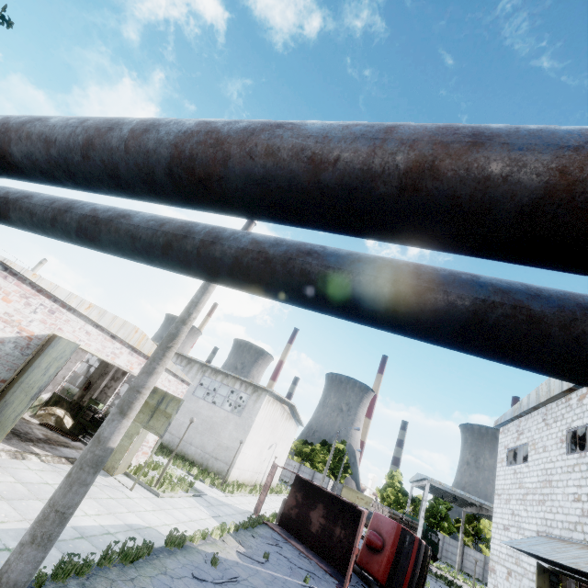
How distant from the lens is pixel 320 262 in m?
2.33

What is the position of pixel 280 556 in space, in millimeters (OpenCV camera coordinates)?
(-609, 11982, 13430)

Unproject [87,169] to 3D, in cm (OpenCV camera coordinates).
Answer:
(-150, -91, 214)

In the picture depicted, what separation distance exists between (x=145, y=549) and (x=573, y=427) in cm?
1642

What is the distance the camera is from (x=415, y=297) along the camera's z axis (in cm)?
204

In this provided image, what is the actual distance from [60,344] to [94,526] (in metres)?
5.47

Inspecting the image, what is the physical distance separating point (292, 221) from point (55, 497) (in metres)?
6.41

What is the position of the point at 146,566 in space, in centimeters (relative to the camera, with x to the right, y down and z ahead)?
(-385, 712, 768)

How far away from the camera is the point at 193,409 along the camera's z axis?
27.4 meters

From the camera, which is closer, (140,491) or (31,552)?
(31,552)

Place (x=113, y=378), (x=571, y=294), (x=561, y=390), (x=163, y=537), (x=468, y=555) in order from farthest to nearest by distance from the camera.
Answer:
(x=468, y=555)
(x=113, y=378)
(x=561, y=390)
(x=163, y=537)
(x=571, y=294)

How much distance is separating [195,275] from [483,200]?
97.0 inches

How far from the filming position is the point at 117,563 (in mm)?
7164

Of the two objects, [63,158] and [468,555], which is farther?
[468,555]

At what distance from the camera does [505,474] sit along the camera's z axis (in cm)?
1731

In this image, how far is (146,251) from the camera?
3.04m

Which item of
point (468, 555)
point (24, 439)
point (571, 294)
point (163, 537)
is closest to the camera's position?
point (571, 294)

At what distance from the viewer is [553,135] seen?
1.12 metres

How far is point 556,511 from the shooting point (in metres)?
12.1

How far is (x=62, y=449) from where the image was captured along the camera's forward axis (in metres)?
12.9

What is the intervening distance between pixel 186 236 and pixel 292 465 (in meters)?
58.6

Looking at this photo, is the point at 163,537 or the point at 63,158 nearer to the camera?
the point at 63,158

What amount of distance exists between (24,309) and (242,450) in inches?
803
